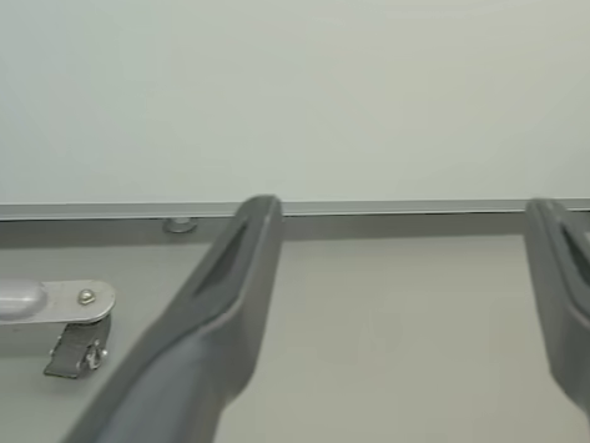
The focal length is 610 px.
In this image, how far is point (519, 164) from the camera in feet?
2.263

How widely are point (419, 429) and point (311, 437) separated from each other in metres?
0.104

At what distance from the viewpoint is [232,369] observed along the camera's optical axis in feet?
0.284

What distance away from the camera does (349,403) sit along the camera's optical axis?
600 millimetres

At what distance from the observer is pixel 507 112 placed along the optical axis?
25.12 inches

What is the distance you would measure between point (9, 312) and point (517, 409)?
482 mm

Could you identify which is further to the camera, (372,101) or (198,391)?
(372,101)

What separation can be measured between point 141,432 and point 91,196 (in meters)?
0.620

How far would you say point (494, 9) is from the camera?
0.556m

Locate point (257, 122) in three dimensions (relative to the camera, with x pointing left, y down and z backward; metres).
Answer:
(0.035, -0.101, -0.617)

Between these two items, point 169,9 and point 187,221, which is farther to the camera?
point 187,221

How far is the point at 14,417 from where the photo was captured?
57.5 centimetres

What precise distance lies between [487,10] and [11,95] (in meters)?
0.445

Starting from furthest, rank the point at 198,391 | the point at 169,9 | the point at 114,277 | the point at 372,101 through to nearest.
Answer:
the point at 114,277, the point at 372,101, the point at 169,9, the point at 198,391

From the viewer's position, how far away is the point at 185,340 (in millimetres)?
80

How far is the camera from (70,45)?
0.544m

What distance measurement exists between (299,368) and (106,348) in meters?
0.190

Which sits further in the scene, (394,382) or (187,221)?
(187,221)

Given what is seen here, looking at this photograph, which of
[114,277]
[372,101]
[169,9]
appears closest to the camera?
[169,9]

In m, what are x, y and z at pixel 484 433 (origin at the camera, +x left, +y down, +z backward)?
(-0.186, 0.207, -0.580)

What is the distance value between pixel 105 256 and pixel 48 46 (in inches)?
10.25

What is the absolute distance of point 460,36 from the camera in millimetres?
572

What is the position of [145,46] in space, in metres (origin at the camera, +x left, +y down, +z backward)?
(0.130, -0.156, -0.552)
